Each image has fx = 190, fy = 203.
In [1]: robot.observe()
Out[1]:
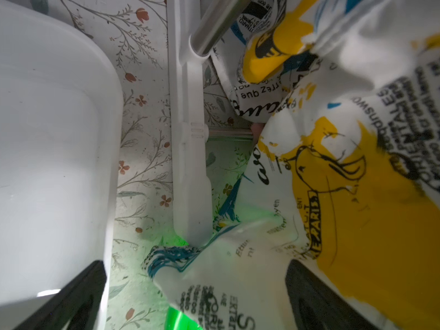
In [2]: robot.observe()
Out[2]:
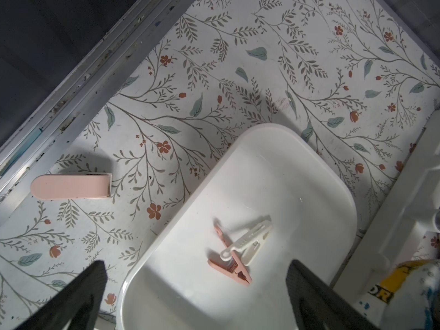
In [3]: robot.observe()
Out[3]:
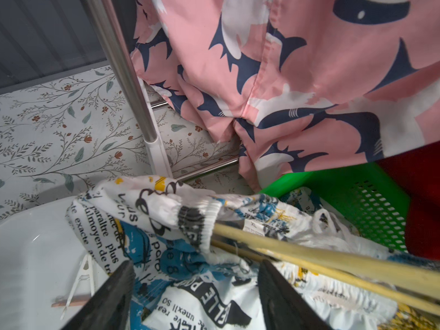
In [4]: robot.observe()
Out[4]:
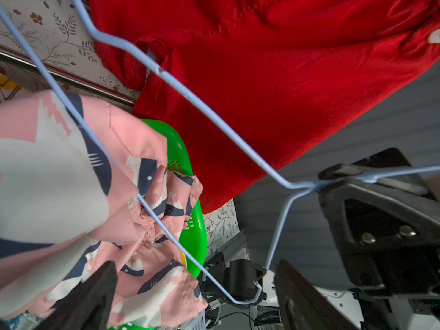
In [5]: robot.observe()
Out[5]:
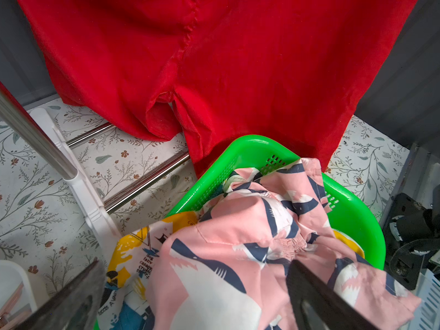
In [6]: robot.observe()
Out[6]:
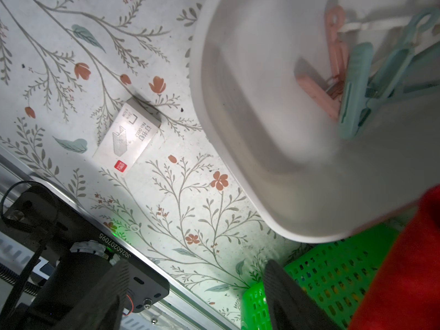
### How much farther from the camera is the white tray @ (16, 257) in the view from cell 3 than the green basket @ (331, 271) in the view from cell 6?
10.0 centimetres

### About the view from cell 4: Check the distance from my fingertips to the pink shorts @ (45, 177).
9.0 centimetres

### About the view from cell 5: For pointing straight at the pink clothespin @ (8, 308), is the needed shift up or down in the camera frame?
down

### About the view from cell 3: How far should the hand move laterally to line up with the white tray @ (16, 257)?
left by 27.1 centimetres

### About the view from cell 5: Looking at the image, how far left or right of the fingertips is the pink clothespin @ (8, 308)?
left by 25.3 centimetres

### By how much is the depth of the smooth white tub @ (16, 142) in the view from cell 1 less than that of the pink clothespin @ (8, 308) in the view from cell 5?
8.8 centimetres

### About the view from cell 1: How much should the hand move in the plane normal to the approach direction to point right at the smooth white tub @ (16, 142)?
left by 15.6 centimetres, up by 3.1 centimetres

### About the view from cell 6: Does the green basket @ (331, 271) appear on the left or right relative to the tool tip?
right

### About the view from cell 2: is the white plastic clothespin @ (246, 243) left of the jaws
no

